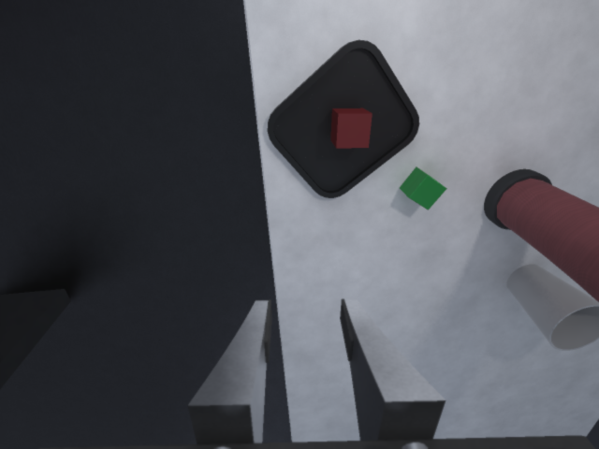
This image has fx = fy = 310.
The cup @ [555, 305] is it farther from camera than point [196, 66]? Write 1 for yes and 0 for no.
0

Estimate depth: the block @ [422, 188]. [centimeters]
40.7 centimeters

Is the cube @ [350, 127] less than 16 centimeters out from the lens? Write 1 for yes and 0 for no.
0

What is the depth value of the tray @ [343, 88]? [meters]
0.373 meters

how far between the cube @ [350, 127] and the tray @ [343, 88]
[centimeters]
5.4 centimeters

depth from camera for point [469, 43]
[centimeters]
36.4 centimeters

